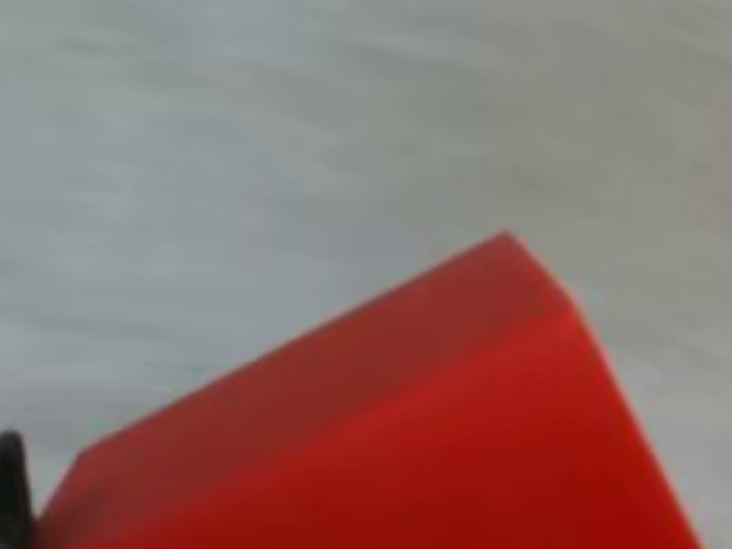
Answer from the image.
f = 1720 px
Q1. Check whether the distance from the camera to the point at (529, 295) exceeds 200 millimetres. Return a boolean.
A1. False

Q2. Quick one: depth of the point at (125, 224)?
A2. Around 312 millimetres

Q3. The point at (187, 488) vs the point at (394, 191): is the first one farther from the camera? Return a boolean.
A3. False

